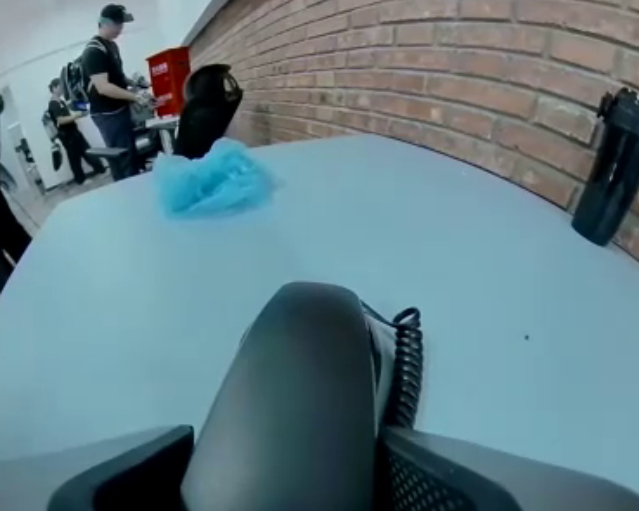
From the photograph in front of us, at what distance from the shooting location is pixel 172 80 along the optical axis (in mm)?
1671

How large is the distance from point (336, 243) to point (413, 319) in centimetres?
10.6

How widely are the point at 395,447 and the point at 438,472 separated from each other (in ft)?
0.066

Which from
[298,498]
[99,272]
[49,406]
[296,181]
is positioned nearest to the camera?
[298,498]

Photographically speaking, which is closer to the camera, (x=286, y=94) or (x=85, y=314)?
(x=85, y=314)

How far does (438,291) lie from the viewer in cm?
19.3

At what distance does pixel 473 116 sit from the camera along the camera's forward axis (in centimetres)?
48.8

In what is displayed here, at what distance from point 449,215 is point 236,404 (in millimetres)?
311

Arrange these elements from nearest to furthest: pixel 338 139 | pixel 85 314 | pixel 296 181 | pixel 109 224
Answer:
pixel 85 314 → pixel 109 224 → pixel 296 181 → pixel 338 139

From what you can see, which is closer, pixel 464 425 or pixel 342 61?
pixel 464 425

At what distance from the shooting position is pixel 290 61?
97.3cm

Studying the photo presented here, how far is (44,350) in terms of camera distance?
125 mm

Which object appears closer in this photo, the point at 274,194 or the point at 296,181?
the point at 274,194

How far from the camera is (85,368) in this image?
0.120 meters

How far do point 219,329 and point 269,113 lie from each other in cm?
136.8

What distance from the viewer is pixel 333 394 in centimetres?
8.4

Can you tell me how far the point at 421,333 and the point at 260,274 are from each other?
0.124 metres

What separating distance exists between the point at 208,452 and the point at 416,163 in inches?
21.11

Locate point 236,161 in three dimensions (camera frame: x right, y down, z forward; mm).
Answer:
(-106, -126, 332)

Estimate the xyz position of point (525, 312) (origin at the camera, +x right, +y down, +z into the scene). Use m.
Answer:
(0.162, 0.038, 0.177)

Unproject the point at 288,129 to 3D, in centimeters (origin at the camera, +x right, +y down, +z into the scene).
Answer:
(-12.9, -57.3, 115.0)

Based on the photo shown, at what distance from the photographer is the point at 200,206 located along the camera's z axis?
287 mm

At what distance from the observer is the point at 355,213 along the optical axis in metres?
0.295
